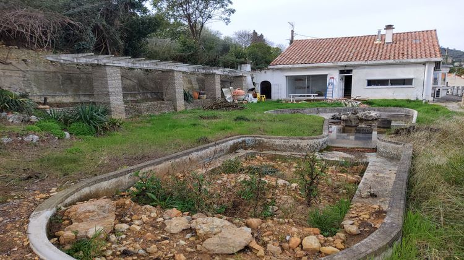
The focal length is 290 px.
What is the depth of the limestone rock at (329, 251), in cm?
273.8
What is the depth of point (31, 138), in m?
6.598
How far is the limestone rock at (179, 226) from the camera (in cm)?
329.9
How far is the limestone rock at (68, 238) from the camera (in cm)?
291.2
